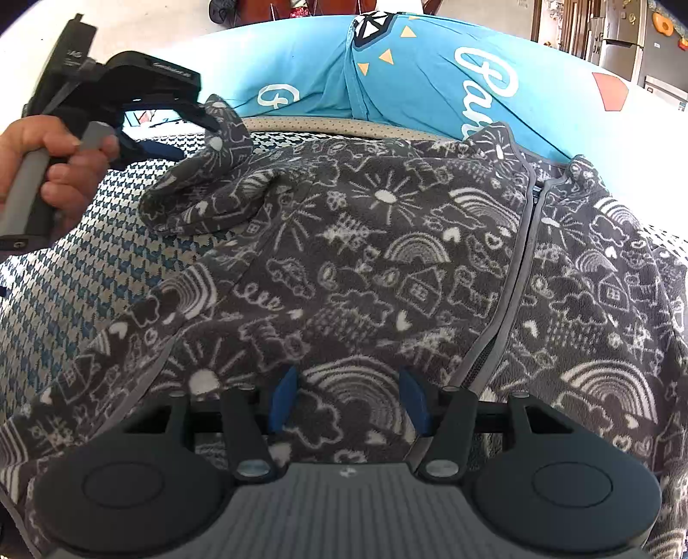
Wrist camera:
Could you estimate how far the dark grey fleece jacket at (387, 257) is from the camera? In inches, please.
Roughly 8.2 inches from the viewpoint.

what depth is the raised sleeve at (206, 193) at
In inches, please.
Close to 10.1 inches.

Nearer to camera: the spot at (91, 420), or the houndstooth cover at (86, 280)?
Closer: the spot at (91, 420)

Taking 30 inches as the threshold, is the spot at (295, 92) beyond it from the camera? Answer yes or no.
No.

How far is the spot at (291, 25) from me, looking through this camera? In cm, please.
The depth is 33.5 centimeters.

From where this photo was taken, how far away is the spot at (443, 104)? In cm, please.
Approximately 33.5 centimeters.

